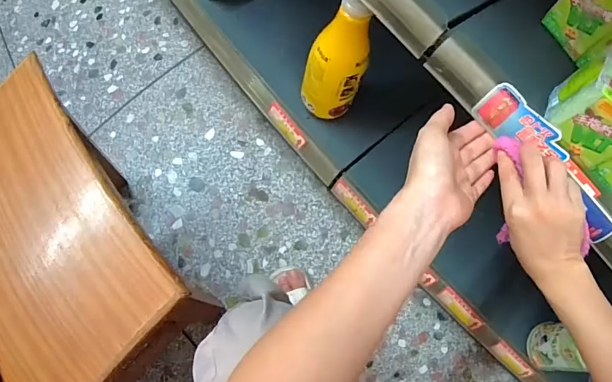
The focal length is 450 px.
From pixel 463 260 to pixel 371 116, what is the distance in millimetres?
299

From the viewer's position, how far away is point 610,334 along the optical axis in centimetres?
32.1

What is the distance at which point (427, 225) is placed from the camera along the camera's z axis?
0.334 m

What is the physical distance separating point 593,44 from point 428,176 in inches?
10.66

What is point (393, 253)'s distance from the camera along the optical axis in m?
0.324

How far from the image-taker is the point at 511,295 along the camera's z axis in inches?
28.13

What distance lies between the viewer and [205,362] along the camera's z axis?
1.204ft

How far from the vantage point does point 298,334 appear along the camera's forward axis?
291 mm

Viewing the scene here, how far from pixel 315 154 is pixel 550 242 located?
1.561 ft

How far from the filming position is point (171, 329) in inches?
25.15

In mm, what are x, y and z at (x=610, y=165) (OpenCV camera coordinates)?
(290, -29, 361)

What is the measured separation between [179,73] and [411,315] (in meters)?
0.712

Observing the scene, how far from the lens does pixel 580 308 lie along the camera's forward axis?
34.6cm

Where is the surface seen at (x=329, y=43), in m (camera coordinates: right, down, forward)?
(0.023, -0.207, 0.615)

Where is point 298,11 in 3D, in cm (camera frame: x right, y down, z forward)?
(-3.5, -34.9, 84.5)

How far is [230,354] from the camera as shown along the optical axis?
0.345 metres
